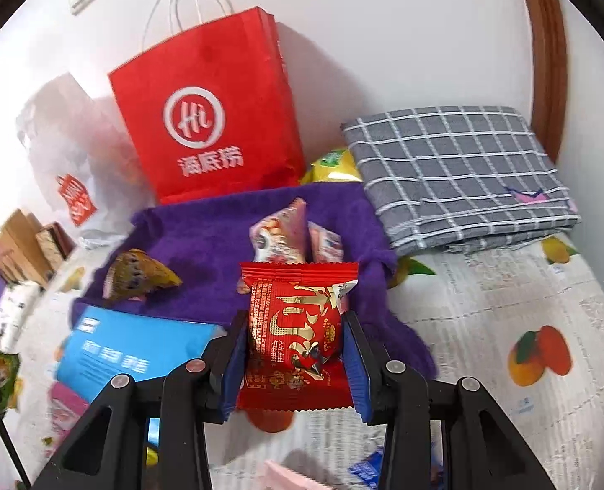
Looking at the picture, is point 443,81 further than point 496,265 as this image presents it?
Yes

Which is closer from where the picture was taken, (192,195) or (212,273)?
(212,273)

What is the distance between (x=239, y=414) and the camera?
5.98 inches

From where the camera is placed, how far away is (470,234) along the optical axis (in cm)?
21.3

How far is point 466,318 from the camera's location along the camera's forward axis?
0.178 meters

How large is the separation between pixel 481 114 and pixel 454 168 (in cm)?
14.2

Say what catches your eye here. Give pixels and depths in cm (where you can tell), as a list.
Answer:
- folded grey checked cloth [458, 172]: 28.0 cm
- red snack packet [295, 331]: 10.2 cm
- wooden shelf [27, 243]
- purple towel [215, 235]: 32.8 cm

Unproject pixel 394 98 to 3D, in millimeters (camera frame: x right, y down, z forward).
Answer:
(145, -230, 338)

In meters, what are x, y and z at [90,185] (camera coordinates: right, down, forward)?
(-0.332, -0.097, 0.298)

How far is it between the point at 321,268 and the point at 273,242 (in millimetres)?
97

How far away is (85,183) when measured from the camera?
29.6 cm

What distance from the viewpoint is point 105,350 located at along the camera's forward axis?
13.5 centimetres

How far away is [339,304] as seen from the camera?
4.31 inches

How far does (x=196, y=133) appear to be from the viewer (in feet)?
0.946

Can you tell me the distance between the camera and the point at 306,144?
15.68 inches

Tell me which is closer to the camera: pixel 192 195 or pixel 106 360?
pixel 106 360

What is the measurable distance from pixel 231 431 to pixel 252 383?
0.087m

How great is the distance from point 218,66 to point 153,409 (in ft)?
1.028
